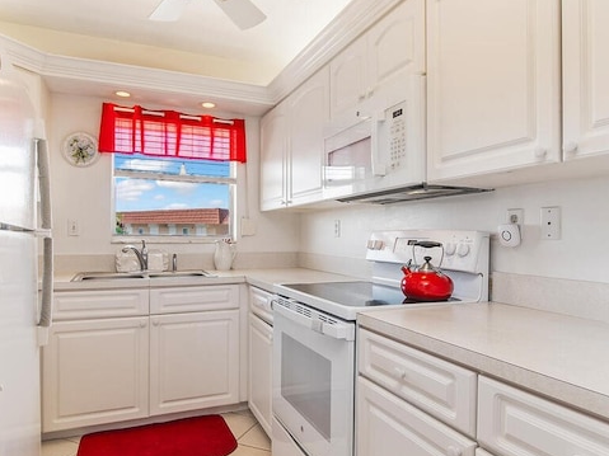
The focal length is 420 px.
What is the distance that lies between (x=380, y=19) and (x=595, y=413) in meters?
1.68

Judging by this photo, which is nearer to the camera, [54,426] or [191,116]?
[54,426]

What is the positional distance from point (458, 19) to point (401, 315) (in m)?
1.02

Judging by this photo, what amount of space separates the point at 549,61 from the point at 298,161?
5.42 ft

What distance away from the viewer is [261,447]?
228 cm

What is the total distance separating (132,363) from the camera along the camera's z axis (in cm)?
244

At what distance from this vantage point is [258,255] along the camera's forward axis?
334 cm

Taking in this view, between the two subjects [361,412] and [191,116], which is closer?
[361,412]

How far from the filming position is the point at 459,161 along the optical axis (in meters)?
1.45

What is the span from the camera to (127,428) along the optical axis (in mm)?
2468

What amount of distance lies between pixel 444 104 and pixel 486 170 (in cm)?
32

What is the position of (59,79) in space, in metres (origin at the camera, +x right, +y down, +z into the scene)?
(-1.50, -0.91, 2.60)

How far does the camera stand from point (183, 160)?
3.23 metres

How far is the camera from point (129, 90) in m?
2.79

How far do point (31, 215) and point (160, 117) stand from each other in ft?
5.97

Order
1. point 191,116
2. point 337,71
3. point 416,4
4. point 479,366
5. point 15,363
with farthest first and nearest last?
point 191,116, point 337,71, point 416,4, point 15,363, point 479,366

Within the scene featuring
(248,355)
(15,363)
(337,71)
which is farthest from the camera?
(248,355)

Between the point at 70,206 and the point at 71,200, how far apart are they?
0.14 ft

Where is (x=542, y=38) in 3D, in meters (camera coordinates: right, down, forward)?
(0.65, -0.52, 1.17)

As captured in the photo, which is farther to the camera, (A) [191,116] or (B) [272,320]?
(A) [191,116]

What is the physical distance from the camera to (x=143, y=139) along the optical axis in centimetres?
300

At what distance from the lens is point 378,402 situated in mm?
1299

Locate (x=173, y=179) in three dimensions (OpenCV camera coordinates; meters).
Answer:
(-1.00, -0.37, 3.23)
